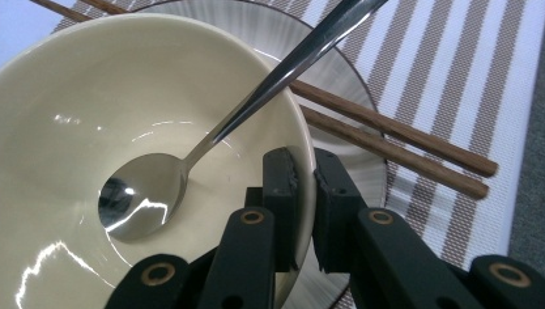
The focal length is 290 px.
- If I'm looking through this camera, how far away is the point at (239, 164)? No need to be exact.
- 146 millimeters
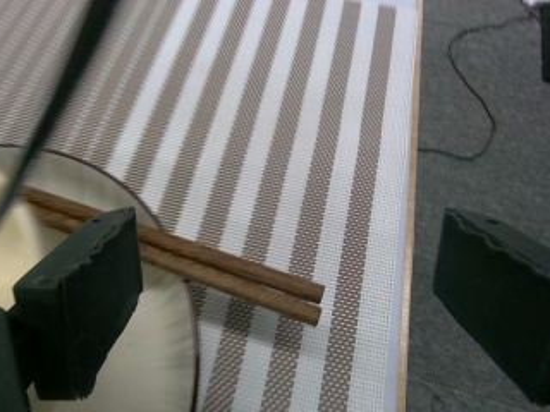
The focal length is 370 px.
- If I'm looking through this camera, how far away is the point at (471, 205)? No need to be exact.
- 917 millimeters
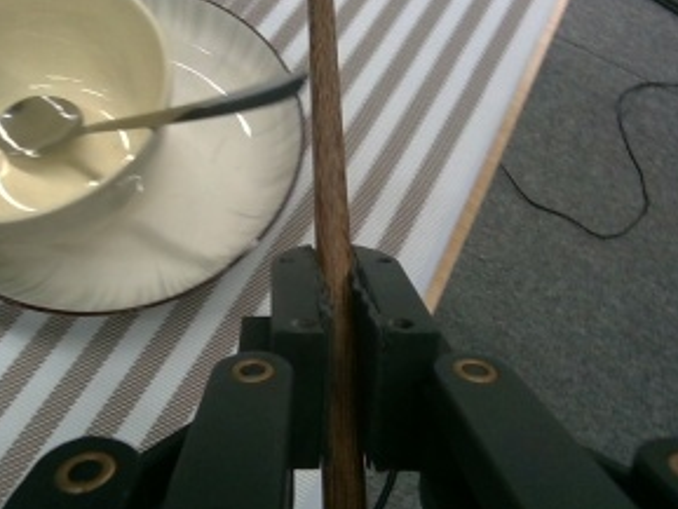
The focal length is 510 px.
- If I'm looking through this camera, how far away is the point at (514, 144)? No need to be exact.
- 1126 millimeters
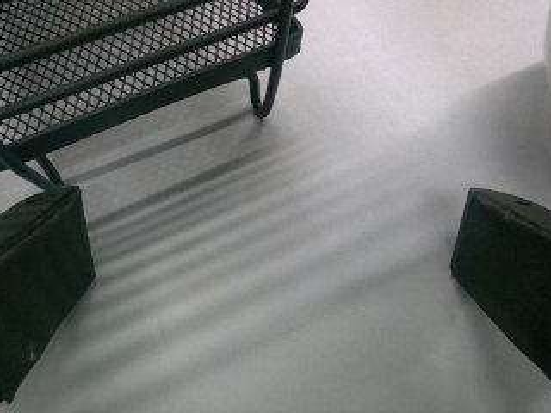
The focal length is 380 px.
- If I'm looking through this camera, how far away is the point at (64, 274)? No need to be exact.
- 74 millimeters
